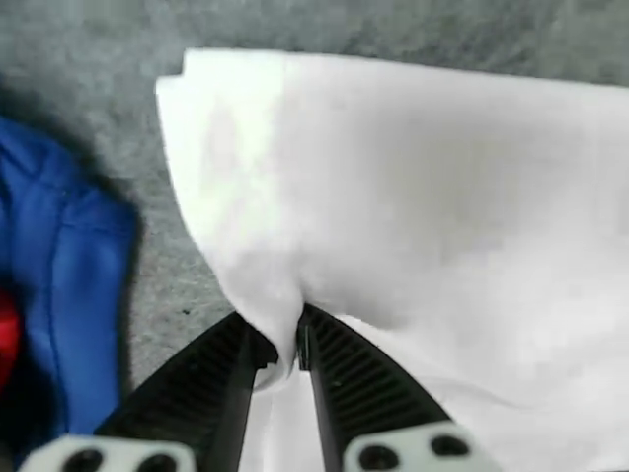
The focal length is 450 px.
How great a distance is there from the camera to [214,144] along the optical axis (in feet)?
0.322

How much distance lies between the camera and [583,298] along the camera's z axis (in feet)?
0.430

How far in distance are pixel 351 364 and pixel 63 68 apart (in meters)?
0.085

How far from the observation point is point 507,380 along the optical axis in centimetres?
14.7

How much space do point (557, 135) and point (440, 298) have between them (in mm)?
52

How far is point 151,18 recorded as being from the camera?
83 millimetres

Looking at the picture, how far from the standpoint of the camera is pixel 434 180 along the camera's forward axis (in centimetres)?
10.8

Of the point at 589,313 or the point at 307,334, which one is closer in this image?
the point at 307,334

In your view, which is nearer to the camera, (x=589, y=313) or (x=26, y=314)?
(x=26, y=314)

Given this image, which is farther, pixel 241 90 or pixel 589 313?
pixel 589 313

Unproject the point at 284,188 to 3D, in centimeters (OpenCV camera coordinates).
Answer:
(-0.7, -1.1, 10.6)

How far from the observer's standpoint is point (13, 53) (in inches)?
3.35

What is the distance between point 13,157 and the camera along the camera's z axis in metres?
0.086

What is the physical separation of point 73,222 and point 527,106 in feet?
0.335

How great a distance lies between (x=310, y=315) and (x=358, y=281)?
0.053 ft

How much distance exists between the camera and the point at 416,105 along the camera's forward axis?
0.097 metres

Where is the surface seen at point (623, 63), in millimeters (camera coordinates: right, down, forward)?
(65, -36, 96)
